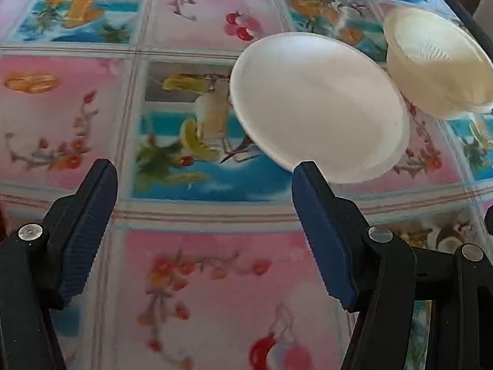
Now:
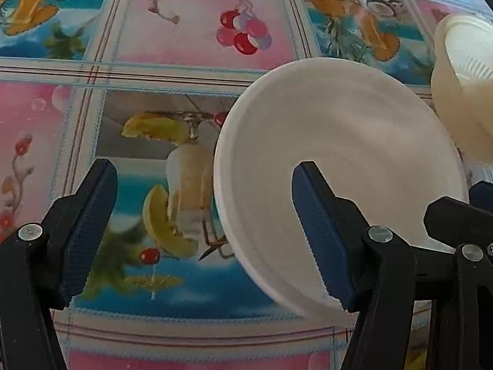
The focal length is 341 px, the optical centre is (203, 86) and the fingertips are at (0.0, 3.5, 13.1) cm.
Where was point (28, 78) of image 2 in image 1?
[89, 55]
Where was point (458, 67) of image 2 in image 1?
[410, 48]
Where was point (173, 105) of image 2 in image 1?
[197, 70]
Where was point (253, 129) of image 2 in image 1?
[250, 80]
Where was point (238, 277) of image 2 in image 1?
[250, 173]
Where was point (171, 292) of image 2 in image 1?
[203, 183]
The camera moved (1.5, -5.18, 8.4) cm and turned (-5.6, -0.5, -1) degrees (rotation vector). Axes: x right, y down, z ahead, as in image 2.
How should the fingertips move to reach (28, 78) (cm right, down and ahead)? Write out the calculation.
Match in image 1: (89, 55)
Lens distortion: too large to triangulate
Depth by eye ≈ 20.0 cm
Right of the camera ≈ -11.3 cm
Down from the camera ≈ -0.5 cm
From the fingertips = (right, down, depth) − fingertips = (-11.3, -0.5, 20.0) − (0.0, 3.5, 13.1) = (-11.3, -4.0, 6.9) cm
If I closed now, would that point be between the fingertips? no
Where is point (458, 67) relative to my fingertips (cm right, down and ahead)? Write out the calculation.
Match in image 1: (410, 48)
Lens distortion: large, but it has little effect on this depth
Corrected for the turn = (410, 48) rotated by (5.6, 0.5, 1) degrees = (418, 17)
Parallax in y = 17 − 67 = -50 px
Pixels from centre = 17 − 86 = -69 px
Depth = (focal length × move down − pixels from centre × move ahead) ÷ parallax = (341 × (-5.18) − (-69) × 8.4) ÷ (-50) = (-1766.38 − (-579.6)) ÷ (-50) = -1186.78 ÷ (-50) = 23.7 cm
Right of the camera ≈ 22.3 cm
Down from the camera ≈ -1.7 cm
From the fingertips = (right, down, depth) − fingertips = (22.3, -1.7, 23.7) − (0.0, 3.5, 13.1) = (22.3, -5.2, 10.6) cm
If I closed now, would that point be between the fingertips? no
